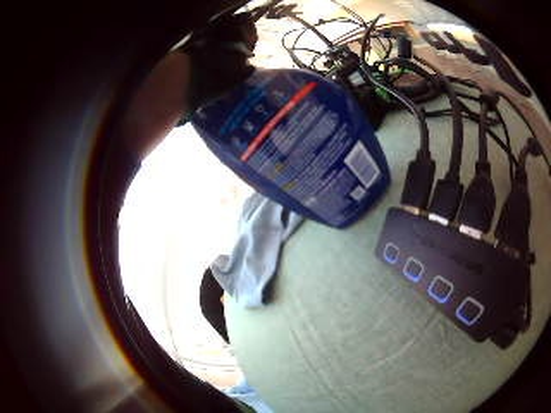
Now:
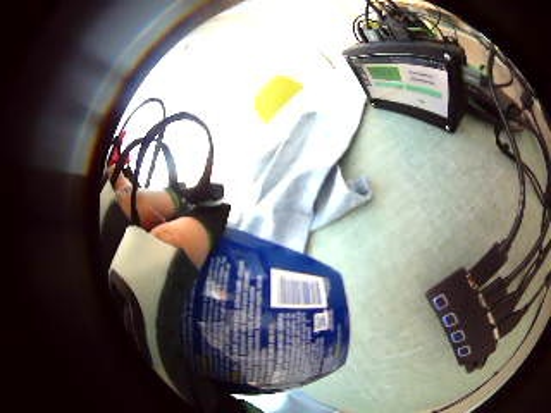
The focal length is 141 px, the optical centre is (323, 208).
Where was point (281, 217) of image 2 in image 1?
[260, 232]
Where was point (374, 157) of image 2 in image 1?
hidden
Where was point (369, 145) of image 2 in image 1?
hidden
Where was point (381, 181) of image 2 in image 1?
hidden
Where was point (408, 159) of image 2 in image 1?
hidden
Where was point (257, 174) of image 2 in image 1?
[245, 208]
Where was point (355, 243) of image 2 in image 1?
[314, 239]
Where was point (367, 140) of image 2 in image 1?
hidden
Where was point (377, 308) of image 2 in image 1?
[340, 296]
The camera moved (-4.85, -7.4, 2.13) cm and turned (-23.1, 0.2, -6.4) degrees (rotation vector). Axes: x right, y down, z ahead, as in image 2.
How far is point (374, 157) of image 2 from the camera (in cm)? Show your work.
Match in image 1: hidden, so can't triangulate
Estimated depth ≈ 15.8 cm
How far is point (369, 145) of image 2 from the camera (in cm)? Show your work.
Match in image 1: hidden, so can't triangulate
Estimated depth ≈ 16.7 cm
